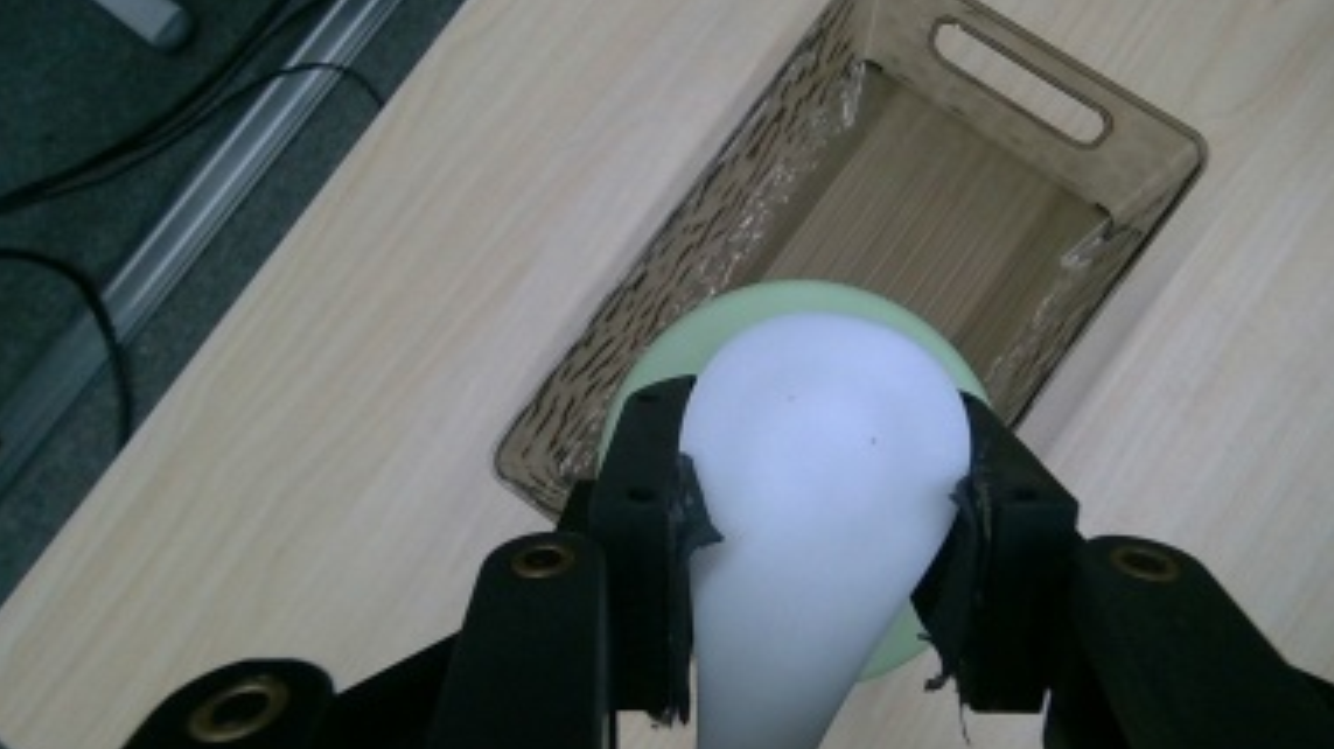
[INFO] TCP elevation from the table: 244 mm
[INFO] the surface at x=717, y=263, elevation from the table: 0 mm
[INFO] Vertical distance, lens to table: 358 mm
